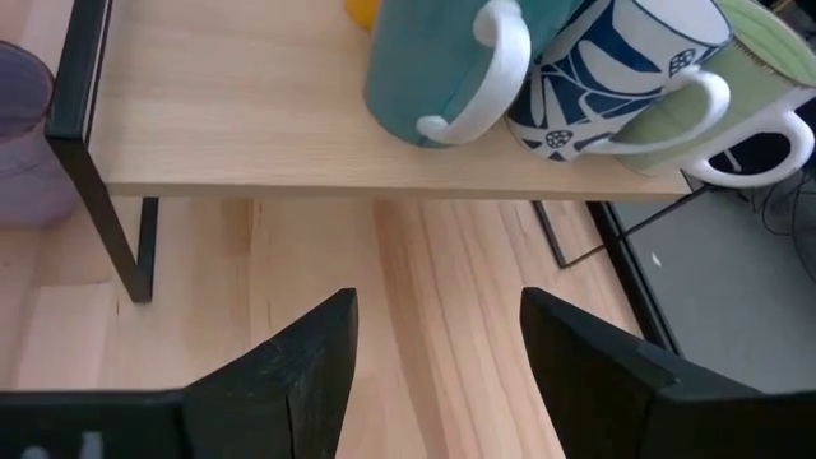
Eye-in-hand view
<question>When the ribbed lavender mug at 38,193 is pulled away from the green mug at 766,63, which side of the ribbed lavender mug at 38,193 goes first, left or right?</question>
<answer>Left</answer>
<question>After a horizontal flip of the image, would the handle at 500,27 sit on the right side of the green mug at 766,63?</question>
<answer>Yes</answer>
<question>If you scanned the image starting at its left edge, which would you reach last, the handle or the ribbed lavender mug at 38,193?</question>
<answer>The handle</answer>
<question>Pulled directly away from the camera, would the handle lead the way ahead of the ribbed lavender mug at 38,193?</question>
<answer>No</answer>
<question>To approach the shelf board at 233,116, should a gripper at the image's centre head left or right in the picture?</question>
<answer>Left</answer>
